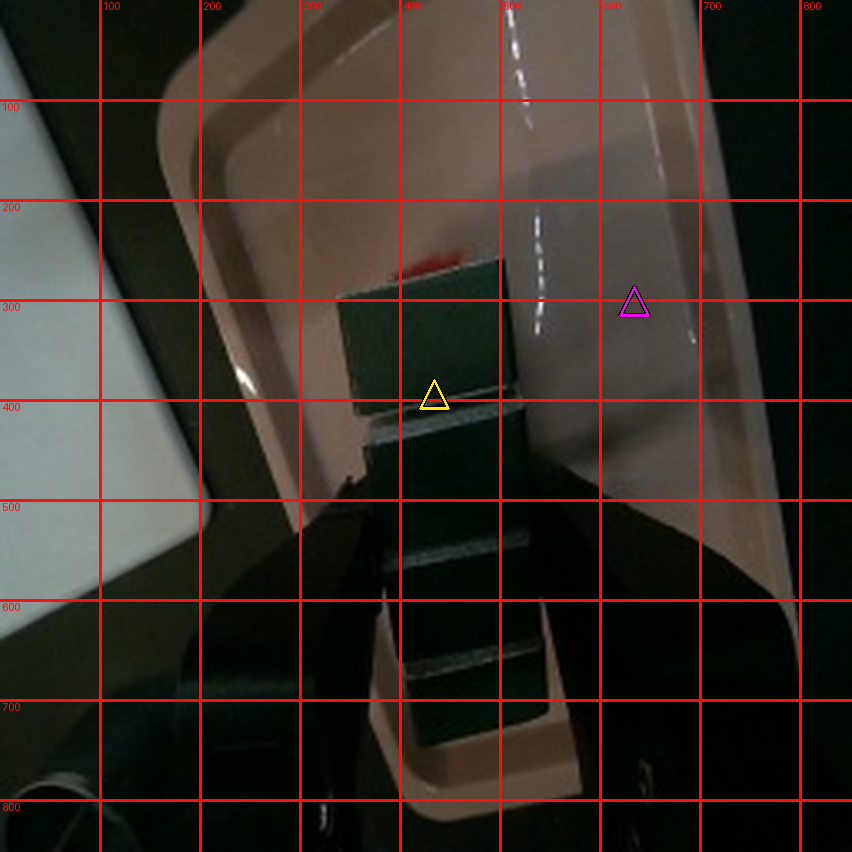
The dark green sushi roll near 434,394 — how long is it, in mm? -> About 35 mm.
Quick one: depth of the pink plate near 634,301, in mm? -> About 167 mm.
